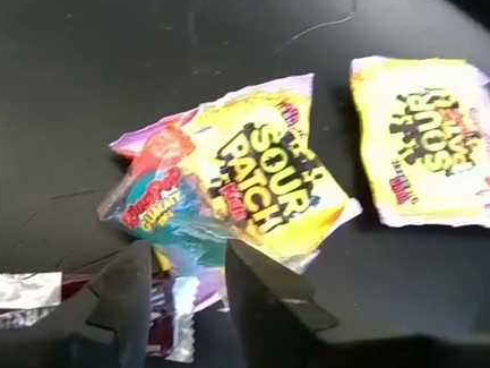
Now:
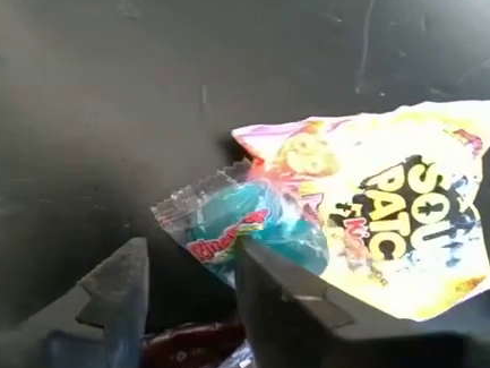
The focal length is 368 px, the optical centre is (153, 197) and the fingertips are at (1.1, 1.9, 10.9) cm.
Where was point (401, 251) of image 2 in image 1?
[268, 199]
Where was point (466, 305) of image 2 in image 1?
[334, 234]
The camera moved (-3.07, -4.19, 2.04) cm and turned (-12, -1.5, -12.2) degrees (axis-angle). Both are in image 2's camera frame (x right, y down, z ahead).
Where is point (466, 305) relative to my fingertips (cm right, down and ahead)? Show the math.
Same point in image 1: (334, 234)
Lens distortion: small
Corrected for the turn = (334, 234) rotated by (12, 1.5, 12.2) degrees = (340, 196)
Shift in x = 340 − 466 = -126 px
Pixels from centre = 340 − 153 = 187 px
Depth = (focal length × move right − pixels from centre × move ahead) / shift = (368 × (-3.07) − 187 × 2.04) / (-126) = (-1129.76 − 381.48) / (-126) = -1511.24 / (-126) = 12.0 cm
Right of the camera ≈ 10.4 cm
Down from the camera ≈ 3.5 cm
Offset = (right, down, depth) − fingertips = (10.4, 3.5, 12.0) − (1.1, 1.9, 10.9) = (9.3, 1.6, 1.1) cm
If I closed now, would that point be between the fingertips? no
